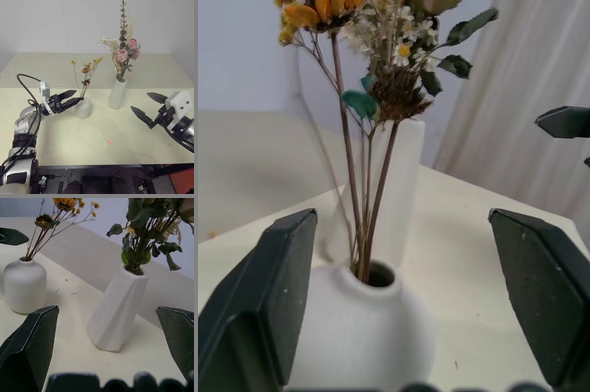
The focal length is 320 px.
Distance of the spot at pixel (x=358, y=302) from the lens?
[A] 23.4 cm
[B] 11.6 cm
[C] 94.1 cm
[D] 46.9 cm
B
The spot at pixel (x=464, y=363) and the spot at pixel (x=587, y=52): distance?
[A] 137.5 cm
[B] 97.8 cm
[C] 49.5 cm
[D] 69.6 cm
A
For the spot at pixel (x=464, y=363) and the spot at pixel (x=347, y=363), how much farther from the camera is the first?
[A] 7.6 cm
[B] 12.2 cm
B
